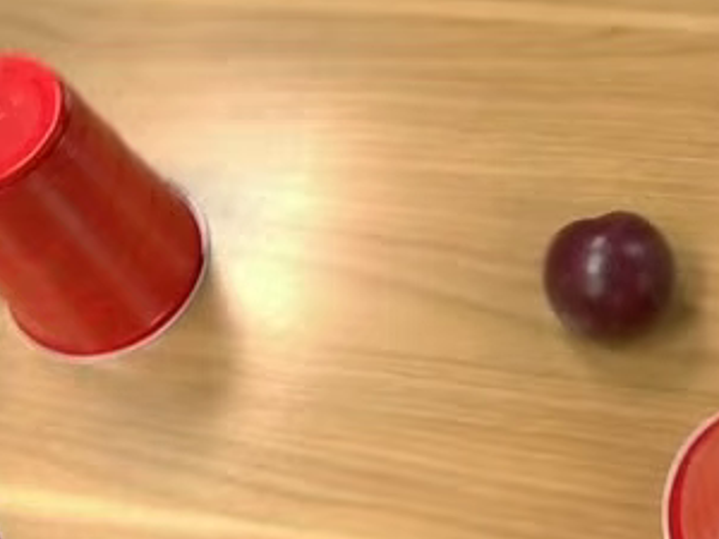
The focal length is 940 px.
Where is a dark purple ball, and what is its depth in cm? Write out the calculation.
Location: (609, 267)
Endpoints: (545, 275), (674, 275)
Size in pixels = 674 - 545 = 129 px
Real size ≈ 5.1 cm
Depth = focal length · real size / size in pixels = 940 · 5.1 / 129 = 37.2 cm
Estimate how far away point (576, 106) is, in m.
0.451
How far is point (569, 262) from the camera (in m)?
0.364
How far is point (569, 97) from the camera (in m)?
0.454
